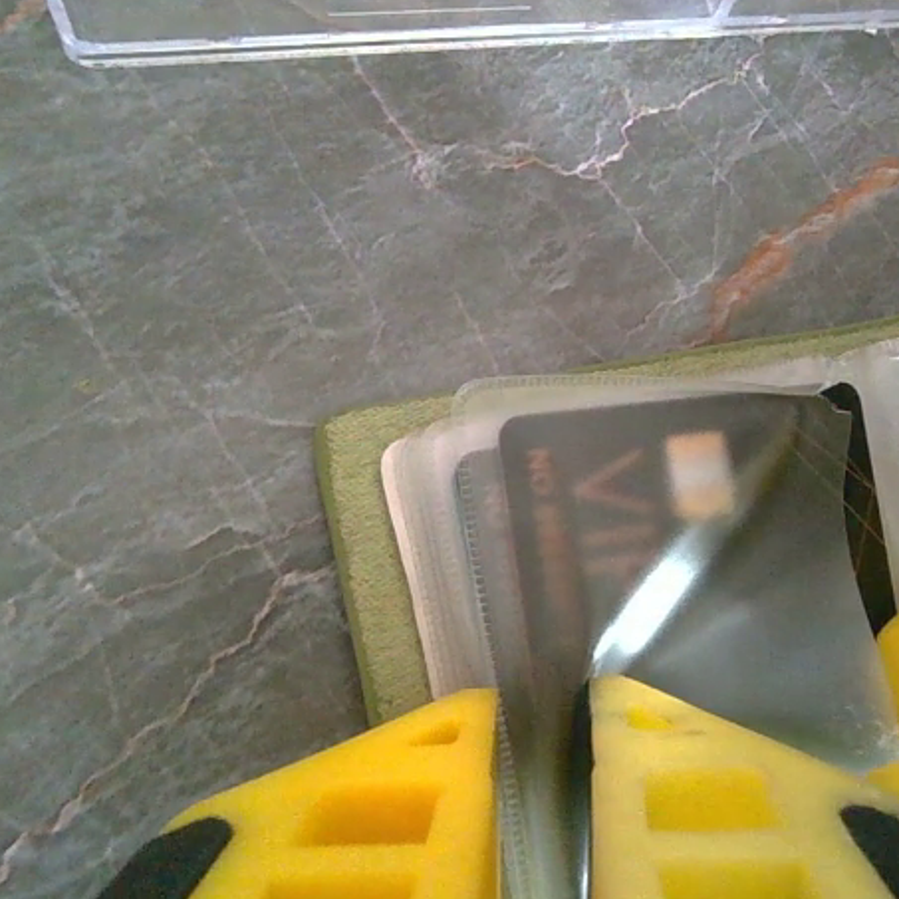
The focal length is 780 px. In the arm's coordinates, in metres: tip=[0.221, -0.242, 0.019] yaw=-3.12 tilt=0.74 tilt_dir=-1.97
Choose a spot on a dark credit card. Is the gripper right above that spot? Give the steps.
Dark credit card: at (586, 491)
Where the gripper would land: (545, 721)
Error right in the image ≈ 0.006 m
Error up in the image ≈ 0.029 m
Image right, in the arm's axes = (cos(yaw), sin(yaw)) = (cos(-3.12), sin(-3.12)) = (-1.000, -0.022)
Image up, in the arm's axes = (-sin(yaw), cos(yaw)) = (0.022, -1.000)
Move = error right × image right + error up × image up = 0.006 × (-1.000, -0.022) + 0.029 × (0.022, -1.000) = (-0.005, -0.029) m
Goal = tip + move = (0.221, -0.242) + (-0.005, -0.029) = (0.216, -0.271) m
Length of the move = √((-0.005)² + (-0.029)²) = 0.029 m
Lined up (within 0.02 m)? 0.029 ≥ 0.02, so no
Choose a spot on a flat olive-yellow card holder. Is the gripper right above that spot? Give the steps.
Flat olive-yellow card holder: at (360, 556)
Where the gripper would land: (545, 721)
Error right in the image ≈ -0.023 m
Error up in the image ≈ 0.020 m
Image right, in the arm's axes = (cos(yaw), sin(yaw)) = (cos(-3.12), sin(-3.12)) = (-1.000, -0.022)
Image up, in the arm's axes = (-sin(yaw), cos(yaw)) = (0.022, -1.000)
Move = error right × image right + error up × image up = -0.023 × (-1.000, -0.022) + 0.020 × (0.022, -1.000) = (0.023, -0.019) m
Goal = tip + move = (0.221, -0.242) + (0.023, -0.019) = (0.244, -0.261) m
Length of the move = √(0.023² + (-0.019)²) = 0.030 m
Lined up (within 0.02 m)? 0.030 ≥ 0.02, so no
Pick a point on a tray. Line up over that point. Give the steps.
Tray: at (419, 6)
Where the gripper would land: (545, 721)
Error right in the image ≈ -0.018 m
Error up in the image ≈ 0.102 m
Image right, in the arm's axes = (cos(yaw), sin(yaw)) = (cos(-3.12), sin(-3.12)) = (-1.000, -0.022)
Image up, in the arm's axes = (-sin(yaw), cos(yaw)) = (0.022, -1.000)
Move = error right × image right + error up × image up = -0.018 × (-1.000, -0.022) + 0.102 × (0.022, -1.000) = (0.020, -0.102) m
Goal = tip + move = (0.221, -0.242) + (0.020, -0.102) = (0.241, -0.344) m
Length of the move = √(0.020² + (-0.102)²) = 0.104 m
Lined up to begin with (within 0.02 m)? 0.104 ≥ 0.02, so no
